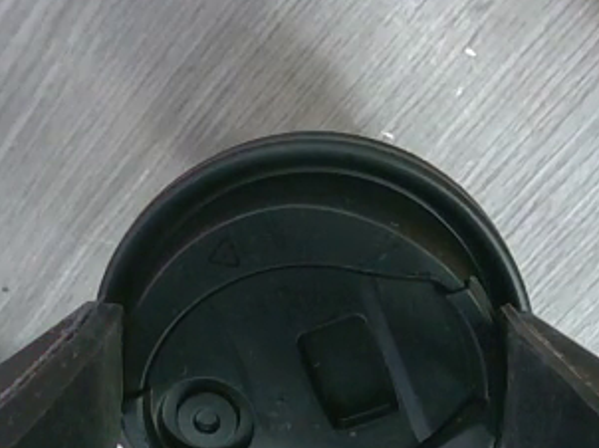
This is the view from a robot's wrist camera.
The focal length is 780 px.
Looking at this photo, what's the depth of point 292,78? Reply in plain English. 231 mm.
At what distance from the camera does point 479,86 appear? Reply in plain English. Estimated at 236 mm.
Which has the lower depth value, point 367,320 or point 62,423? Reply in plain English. It looks like point 62,423 is nearer.
